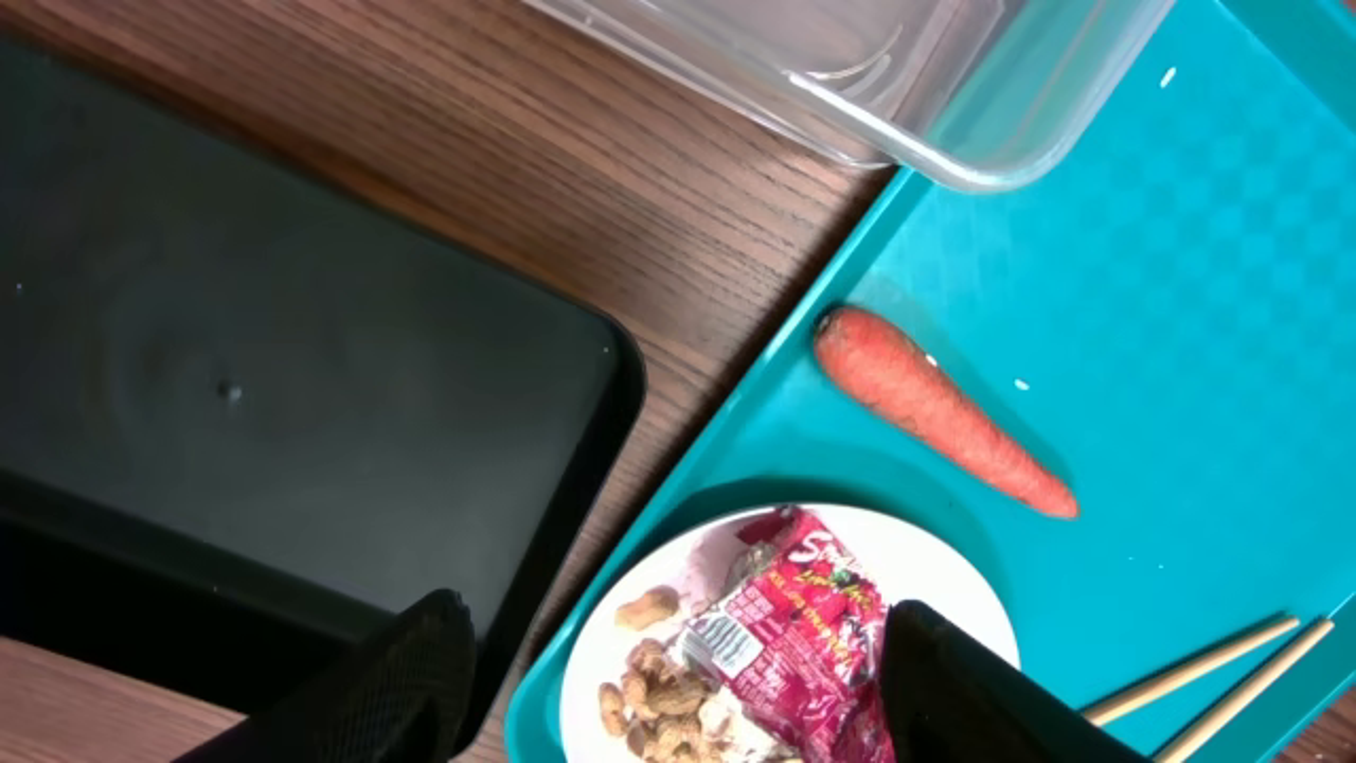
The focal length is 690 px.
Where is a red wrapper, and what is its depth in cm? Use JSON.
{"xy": [789, 636], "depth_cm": 26.8}
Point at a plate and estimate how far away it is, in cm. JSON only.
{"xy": [916, 569], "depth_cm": 26.6}
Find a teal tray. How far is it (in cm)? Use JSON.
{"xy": [1128, 295], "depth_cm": 25.8}
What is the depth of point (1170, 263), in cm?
25.5
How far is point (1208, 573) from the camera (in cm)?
29.3
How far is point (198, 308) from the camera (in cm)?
24.2
